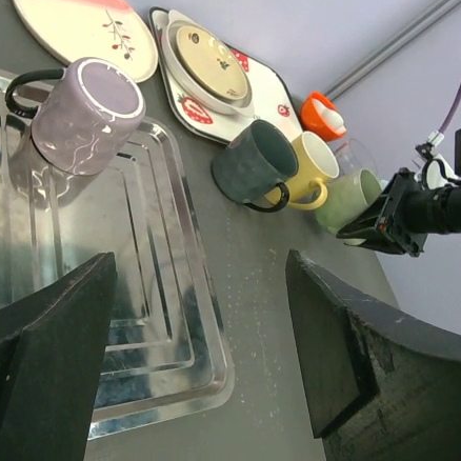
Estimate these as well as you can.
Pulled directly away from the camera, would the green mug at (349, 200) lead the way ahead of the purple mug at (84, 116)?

yes

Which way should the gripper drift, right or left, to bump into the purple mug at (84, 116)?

left

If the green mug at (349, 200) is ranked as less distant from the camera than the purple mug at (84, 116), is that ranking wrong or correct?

wrong

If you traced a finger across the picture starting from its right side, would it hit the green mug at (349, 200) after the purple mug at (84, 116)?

no

